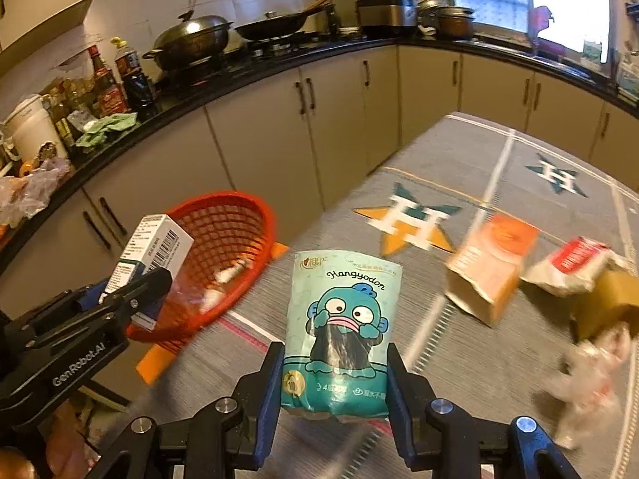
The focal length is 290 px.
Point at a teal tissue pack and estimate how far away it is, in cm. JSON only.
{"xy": [344, 295], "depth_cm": 11.6}
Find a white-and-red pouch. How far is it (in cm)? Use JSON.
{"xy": [570, 269], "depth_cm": 17.8}
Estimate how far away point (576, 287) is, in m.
0.161
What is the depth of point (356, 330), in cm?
10.7
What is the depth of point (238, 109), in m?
0.731
